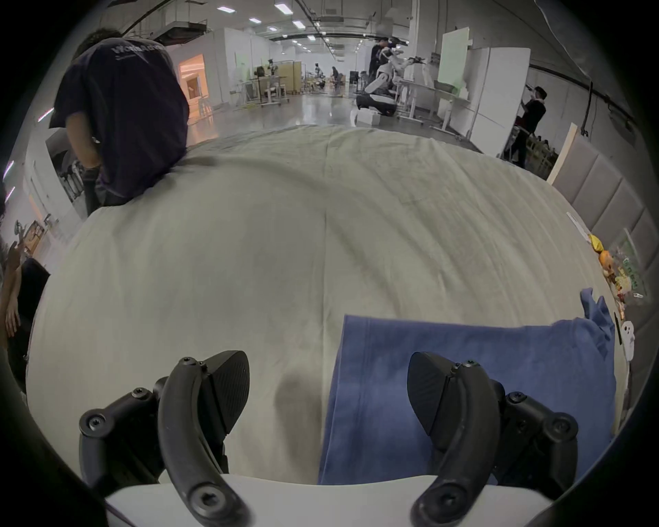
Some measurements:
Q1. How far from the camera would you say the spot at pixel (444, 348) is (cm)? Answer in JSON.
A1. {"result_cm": 14.2}

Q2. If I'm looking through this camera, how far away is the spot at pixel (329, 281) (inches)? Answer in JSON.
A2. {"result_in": 7.8}

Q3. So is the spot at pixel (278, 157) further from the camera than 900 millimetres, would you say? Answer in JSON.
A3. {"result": false}

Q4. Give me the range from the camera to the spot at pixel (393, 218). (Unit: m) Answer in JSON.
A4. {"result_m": 0.259}

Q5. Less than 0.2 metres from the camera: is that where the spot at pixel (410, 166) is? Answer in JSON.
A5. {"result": false}

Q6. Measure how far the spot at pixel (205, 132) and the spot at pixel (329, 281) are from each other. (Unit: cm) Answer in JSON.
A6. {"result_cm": 428.2}

